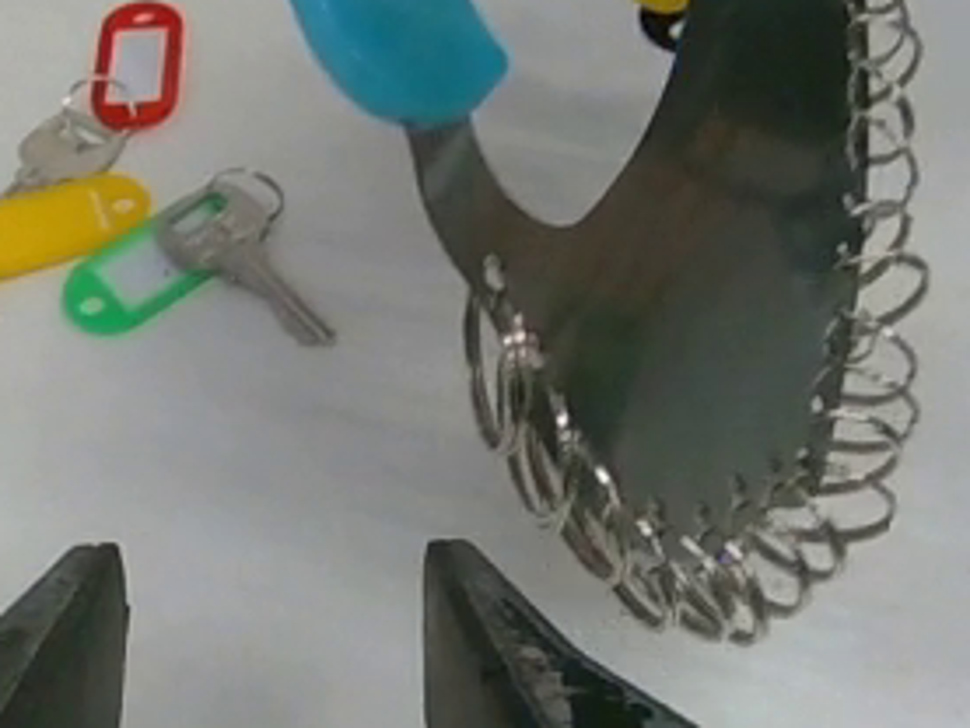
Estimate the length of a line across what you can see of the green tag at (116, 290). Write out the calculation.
Real size ≈ 2.6 cm
Edge pixels: (71, 321), (167, 257)
Size in the image = √((167 − 71)² + (321 − 257)²) = 115 px
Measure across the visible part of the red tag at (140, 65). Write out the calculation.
Real size ≈ 2.3 cm
Edge pixels: (94, 62), (181, 69)
Size in the image = √((181 − 94)² + (69 − 62)²) = 87 px
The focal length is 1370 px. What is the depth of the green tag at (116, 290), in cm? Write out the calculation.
Depth = focal length × real size ÷ size in the image = 1370 × 2.6 ÷ 115 = 31.0 cm
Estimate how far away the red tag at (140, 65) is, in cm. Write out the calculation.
Depth = focal length × real size ÷ size in the image = 1370 × 2.3 ÷ 87 = 36.2 cm
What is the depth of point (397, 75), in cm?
13.5
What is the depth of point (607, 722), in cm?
9.3
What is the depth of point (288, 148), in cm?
33.3
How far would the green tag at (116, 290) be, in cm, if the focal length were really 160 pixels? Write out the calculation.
Depth = focal length × real size ÷ size in the image = 160 × 2.6 ÷ 115 = 3.6 cm
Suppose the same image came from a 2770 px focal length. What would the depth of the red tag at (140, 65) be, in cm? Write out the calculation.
Depth = focal length × real size ÷ size in the image = 2770 × 2.3 ÷ 87 = 73.2 cm
